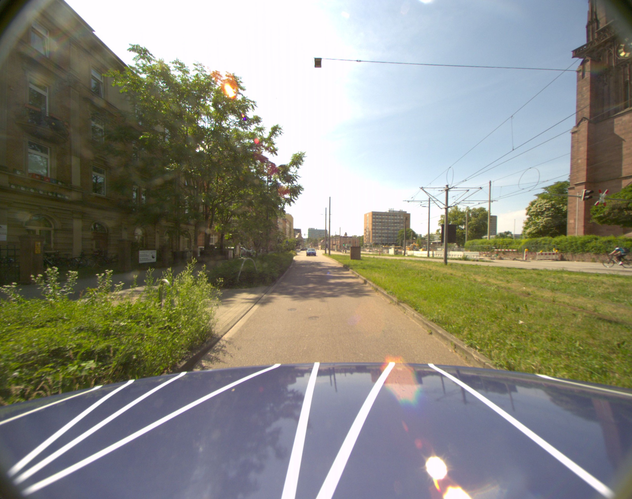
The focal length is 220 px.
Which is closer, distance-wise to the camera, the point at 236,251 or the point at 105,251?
the point at 105,251

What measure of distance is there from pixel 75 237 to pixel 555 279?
2938 centimetres

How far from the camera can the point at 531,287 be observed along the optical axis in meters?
9.38

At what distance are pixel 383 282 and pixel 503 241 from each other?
120ft

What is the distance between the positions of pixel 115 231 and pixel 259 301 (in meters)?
18.0

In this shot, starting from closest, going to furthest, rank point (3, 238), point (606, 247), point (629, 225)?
point (3, 238) → point (629, 225) → point (606, 247)

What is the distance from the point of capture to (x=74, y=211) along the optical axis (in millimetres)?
14358

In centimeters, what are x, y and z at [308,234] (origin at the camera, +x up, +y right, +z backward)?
(541, -276, -6819)

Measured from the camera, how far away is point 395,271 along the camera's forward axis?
15.9m

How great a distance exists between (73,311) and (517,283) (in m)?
15.4

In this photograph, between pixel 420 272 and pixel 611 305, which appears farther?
pixel 420 272

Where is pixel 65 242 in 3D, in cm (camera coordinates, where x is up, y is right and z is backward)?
(60, -1581, -1397)

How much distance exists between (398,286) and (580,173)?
4684 cm

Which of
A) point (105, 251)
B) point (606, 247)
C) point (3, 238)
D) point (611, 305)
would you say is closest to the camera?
point (611, 305)

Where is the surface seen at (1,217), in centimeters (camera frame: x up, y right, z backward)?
(174, -1578, -1111)

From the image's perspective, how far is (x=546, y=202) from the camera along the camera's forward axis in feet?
161

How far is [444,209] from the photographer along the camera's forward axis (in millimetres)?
20429

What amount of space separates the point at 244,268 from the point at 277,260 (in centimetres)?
517

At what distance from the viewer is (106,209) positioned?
54.4 ft

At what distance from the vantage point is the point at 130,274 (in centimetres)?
1173

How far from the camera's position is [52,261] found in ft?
36.9

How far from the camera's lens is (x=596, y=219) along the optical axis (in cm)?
2151

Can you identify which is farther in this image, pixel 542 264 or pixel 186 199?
pixel 542 264
